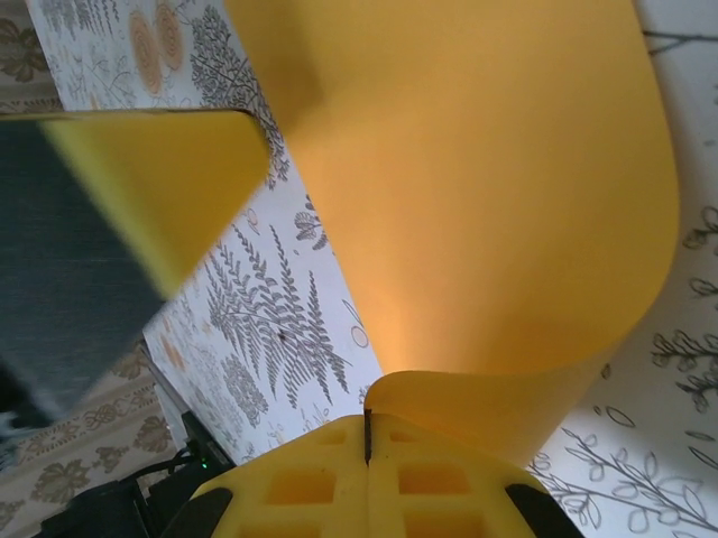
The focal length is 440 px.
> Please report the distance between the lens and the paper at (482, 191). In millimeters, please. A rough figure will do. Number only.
90
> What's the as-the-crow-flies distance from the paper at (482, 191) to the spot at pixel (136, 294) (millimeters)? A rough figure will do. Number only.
69
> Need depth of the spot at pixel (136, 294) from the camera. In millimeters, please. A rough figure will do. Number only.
78
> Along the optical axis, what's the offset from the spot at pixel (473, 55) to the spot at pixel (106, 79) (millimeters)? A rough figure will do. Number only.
221
